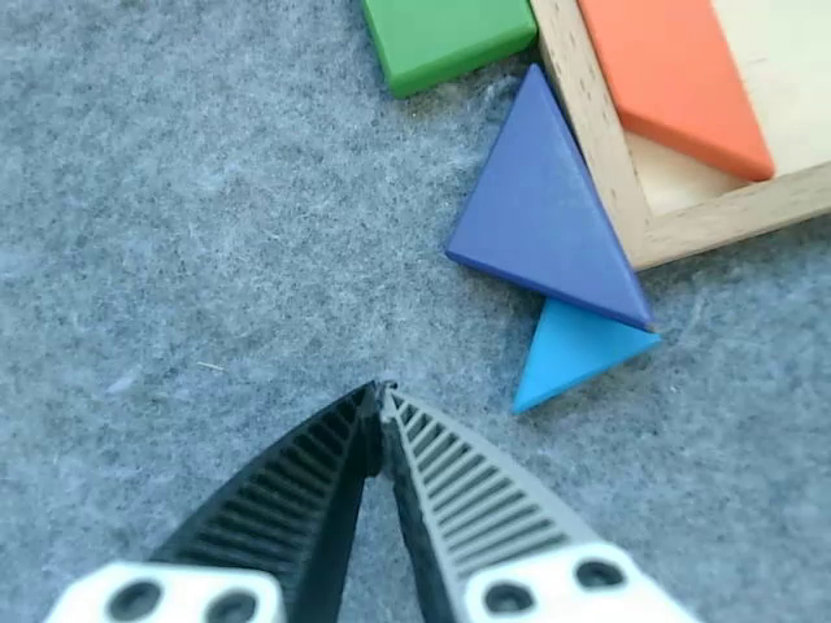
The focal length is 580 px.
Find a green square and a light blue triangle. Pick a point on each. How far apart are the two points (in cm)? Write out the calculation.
Green square: pixel (431, 42), depth ≈ 13.3 cm
Light blue triangle: pixel (575, 344), depth ≈ 12.2 cm
Offset in the image plane ≈ 7.4 cm
Depth offset = 13.3 - 12.2 = 1.1 cm
Distance = sqrt(offset in the image plane^2 + depth offset^2) = sqrt(7.4^2 + 1.1^2) = 7.5 cm
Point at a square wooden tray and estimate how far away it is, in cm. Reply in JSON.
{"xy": [673, 208], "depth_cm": 12.4}
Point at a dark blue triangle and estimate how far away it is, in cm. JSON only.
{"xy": [535, 227], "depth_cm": 12.1}
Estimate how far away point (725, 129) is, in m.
0.120
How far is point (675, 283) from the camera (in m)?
0.129
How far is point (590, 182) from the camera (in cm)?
12.1
